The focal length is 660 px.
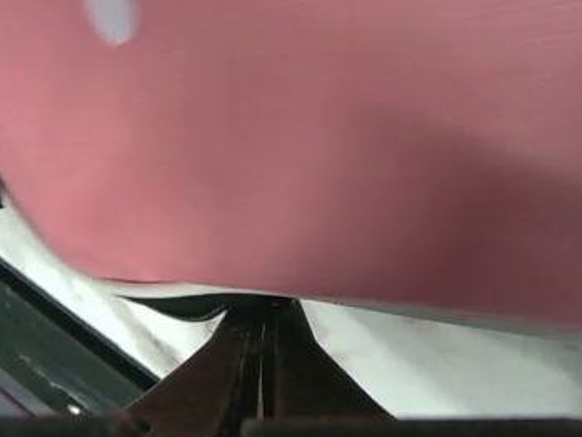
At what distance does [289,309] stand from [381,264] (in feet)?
0.065

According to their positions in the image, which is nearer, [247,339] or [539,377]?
[247,339]

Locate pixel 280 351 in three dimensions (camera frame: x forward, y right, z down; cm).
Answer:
(10.2, -0.2, 2.1)

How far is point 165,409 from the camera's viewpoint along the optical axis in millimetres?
81

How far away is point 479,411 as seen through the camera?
15.8cm

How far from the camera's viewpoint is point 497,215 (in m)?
0.105

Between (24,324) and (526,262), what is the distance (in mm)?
295

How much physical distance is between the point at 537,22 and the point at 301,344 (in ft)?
0.195

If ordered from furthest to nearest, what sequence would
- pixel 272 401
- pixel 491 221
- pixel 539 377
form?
pixel 539 377, pixel 491 221, pixel 272 401

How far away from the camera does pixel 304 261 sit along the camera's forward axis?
129 mm

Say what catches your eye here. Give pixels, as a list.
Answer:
- raised pink cloth [424,57]

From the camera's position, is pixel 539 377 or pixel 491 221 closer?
pixel 491 221

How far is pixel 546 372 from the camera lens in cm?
13.6

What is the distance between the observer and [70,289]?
0.881 ft

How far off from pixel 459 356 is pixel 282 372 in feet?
0.227

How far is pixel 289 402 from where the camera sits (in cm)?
8.2

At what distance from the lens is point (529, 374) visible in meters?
0.139

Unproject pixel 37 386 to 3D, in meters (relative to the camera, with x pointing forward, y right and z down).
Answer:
(0.398, -0.154, 0.102)
